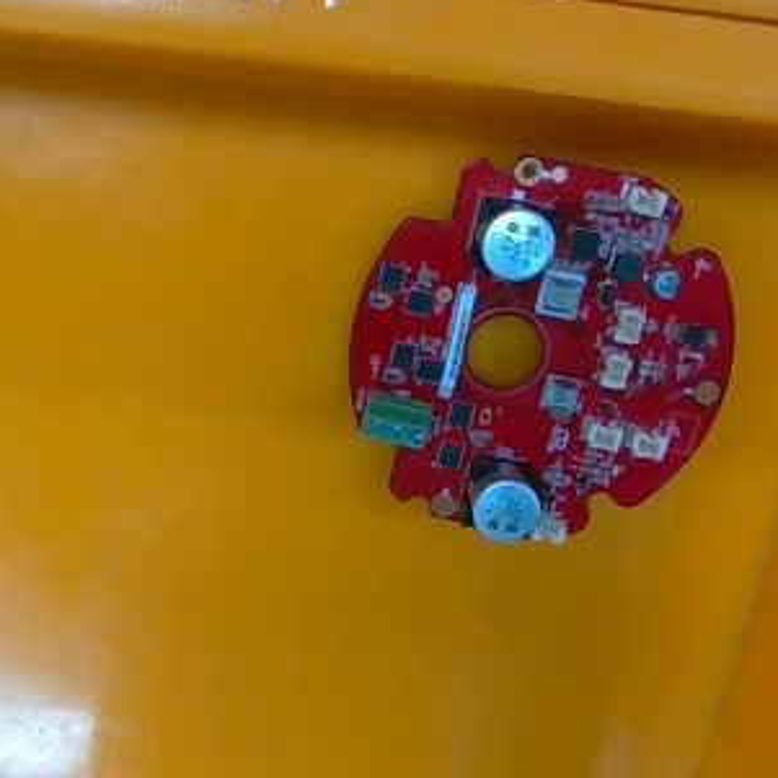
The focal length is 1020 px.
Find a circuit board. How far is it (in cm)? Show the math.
Location: (634, 360)
Opposite edges: (508, 540), (575, 163)
Apparent span = sqrt((575 - 508)^2 + (540 - 163)^2) = 383 px
Actual span: about 8.9 cm
Depth = focal length * actual span / apparent span = 1020 * 8.9 / 383 = 23.7 cm
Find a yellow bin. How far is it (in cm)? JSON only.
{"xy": [34, 153], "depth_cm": 23.2}
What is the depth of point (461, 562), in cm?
27.5
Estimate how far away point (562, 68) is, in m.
0.171
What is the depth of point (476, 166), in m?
0.234
